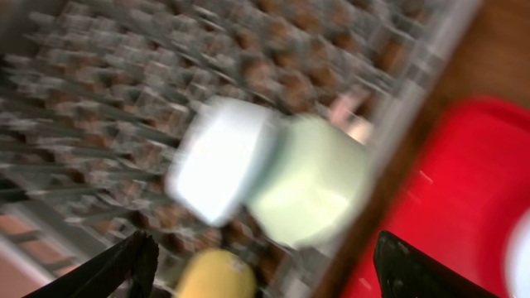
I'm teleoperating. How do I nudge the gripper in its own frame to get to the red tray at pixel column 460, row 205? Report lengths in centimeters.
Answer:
right by 21.9 / down by 11.6 / forward by 17.0
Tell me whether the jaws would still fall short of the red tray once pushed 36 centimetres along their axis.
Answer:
No.
